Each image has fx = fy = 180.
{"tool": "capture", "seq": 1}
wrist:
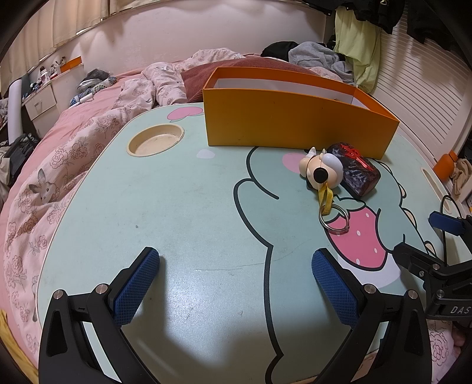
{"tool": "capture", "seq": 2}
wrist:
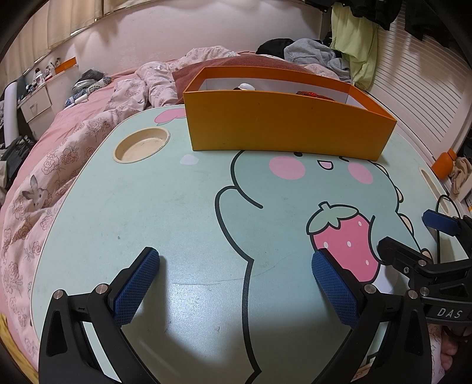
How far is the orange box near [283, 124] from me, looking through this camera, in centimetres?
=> approximately 15.6 cm
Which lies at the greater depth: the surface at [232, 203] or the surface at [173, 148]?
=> the surface at [173, 148]
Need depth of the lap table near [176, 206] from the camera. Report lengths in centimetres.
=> approximately 13.9 cm
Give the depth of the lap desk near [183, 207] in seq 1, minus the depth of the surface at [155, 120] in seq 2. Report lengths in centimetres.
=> -10.3 cm
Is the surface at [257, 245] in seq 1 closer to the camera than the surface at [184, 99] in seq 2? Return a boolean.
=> true
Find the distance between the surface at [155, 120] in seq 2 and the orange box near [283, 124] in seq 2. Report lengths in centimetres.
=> approximately 19.5 cm
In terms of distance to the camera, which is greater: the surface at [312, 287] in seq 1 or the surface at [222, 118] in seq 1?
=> the surface at [222, 118] in seq 1
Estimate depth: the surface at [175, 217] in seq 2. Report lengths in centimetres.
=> approximately 13.3 cm
